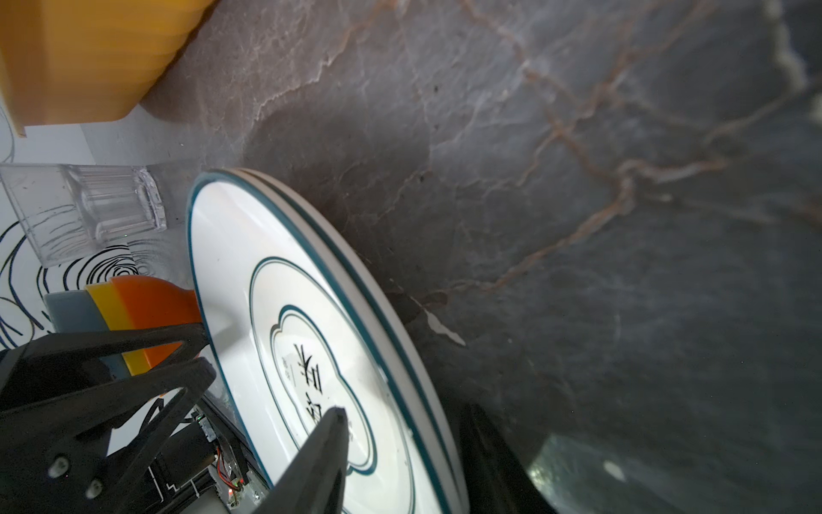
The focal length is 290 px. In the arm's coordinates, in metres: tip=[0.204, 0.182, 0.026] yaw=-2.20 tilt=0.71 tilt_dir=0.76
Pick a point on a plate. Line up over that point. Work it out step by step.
Plate: pixel (309, 348)
Spot straight below the gripper: (431, 384)
Error right in the picture ~ -0.067 m
Error up in the picture ~ -0.012 m (measured in the arm's xy plane; from this camera angle, the point appears above the landing spot)
Picture right, in the arm's axes = (cos(yaw), sin(yaw)) = (cos(-2.20), sin(-2.20)) = (-0.589, -0.808)
Picture up, in the arm's axes = (-sin(yaw), cos(yaw)) = (0.808, -0.589)
Move = error right * picture right + error up * picture up = -0.067 * (-0.589, -0.808) + (-0.012) * (0.808, -0.589) = (0.030, 0.061) m
Goal = tip + move = (0.204, 0.182) + (0.030, 0.061) = (0.234, 0.243) m
Distance to move = sqrt(0.030**2 + 0.061**2) = 0.068 m
Lined up before the move (within 0.02 m)? 0.068 >= 0.02, so no
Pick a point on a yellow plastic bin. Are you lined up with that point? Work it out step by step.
Yellow plastic bin: pixel (87, 54)
Spot straight below the gripper: (431, 384)
Error right in the picture ~ -0.148 m
Error up in the picture ~ 0.114 m
Picture right, in the arm's axes = (cos(yaw), sin(yaw)) = (cos(-2.20), sin(-2.20)) = (-0.589, -0.808)
Picture up, in the arm's axes = (-sin(yaw), cos(yaw)) = (0.808, -0.589)
Move = error right * picture right + error up * picture up = -0.148 * (-0.589, -0.808) + 0.114 * (0.808, -0.589) = (0.179, 0.052) m
Goal = tip + move = (0.204, 0.182) + (0.179, 0.052) = (0.383, 0.234) m
Distance to move = sqrt(0.179**2 + 0.052**2) = 0.186 m
Lined up (within 0.02 m)? 0.186 >= 0.02, so no
